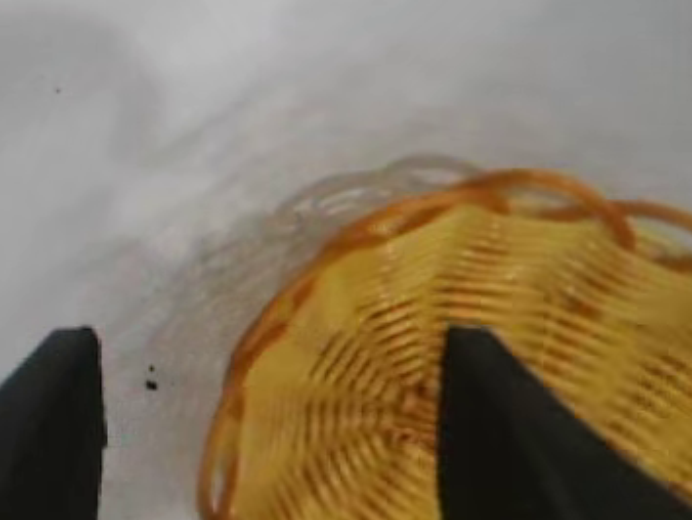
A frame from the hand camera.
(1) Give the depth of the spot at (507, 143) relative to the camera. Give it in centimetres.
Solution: It's roughly 23.4 centimeters from the lens.
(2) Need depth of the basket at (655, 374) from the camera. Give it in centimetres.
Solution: 22.5 centimeters.
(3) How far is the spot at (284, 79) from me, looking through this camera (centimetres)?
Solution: Maybe 22.4 centimeters.
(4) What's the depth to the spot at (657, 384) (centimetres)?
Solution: It's 22.6 centimeters away.
